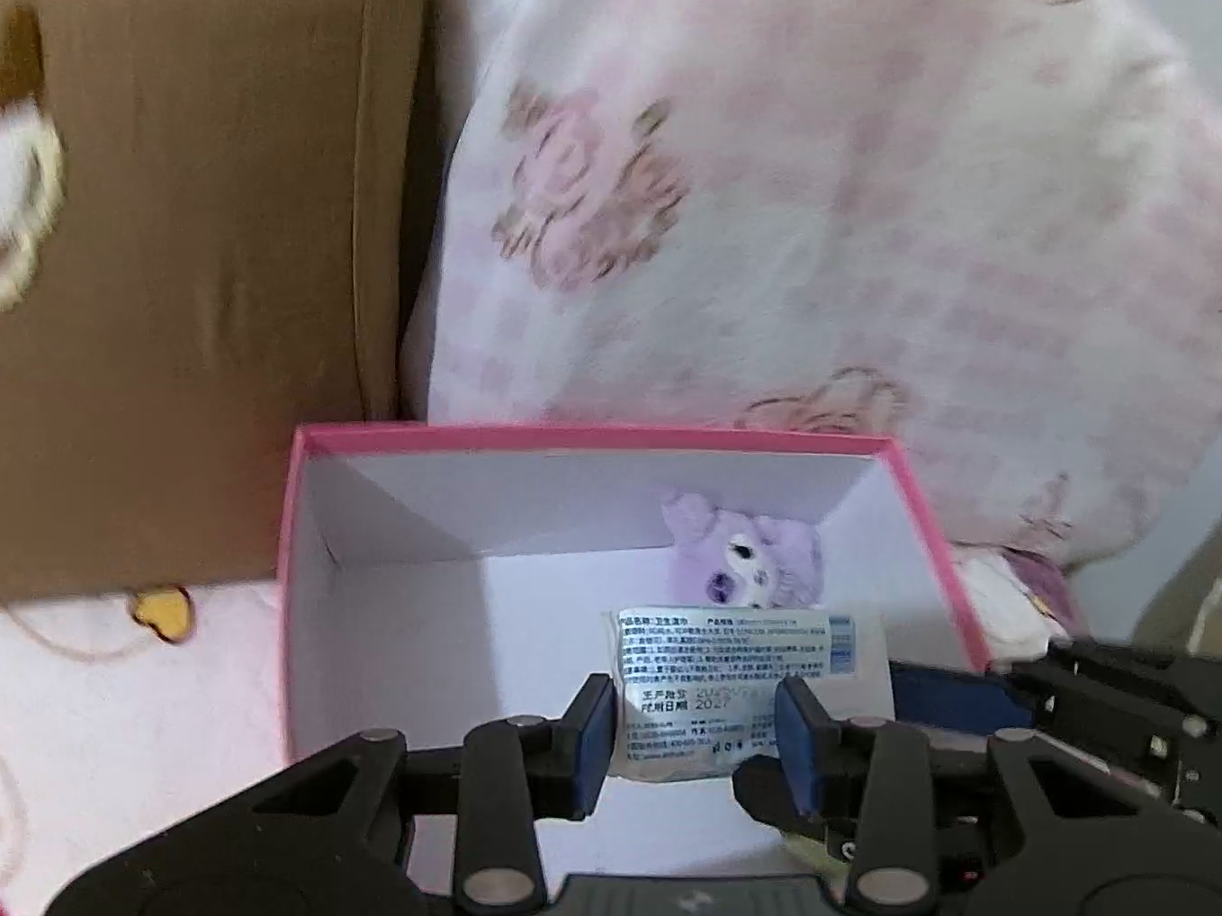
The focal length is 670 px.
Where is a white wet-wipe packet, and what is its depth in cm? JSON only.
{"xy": [696, 677], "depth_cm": 14.5}
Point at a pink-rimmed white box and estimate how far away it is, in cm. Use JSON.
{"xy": [457, 570], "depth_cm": 34.3}
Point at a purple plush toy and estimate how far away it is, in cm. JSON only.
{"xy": [732, 559], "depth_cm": 35.2}
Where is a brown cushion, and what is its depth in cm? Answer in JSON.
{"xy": [207, 302], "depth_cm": 19.7}
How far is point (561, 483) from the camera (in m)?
0.308
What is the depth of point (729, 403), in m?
0.314
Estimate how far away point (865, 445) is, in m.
0.349
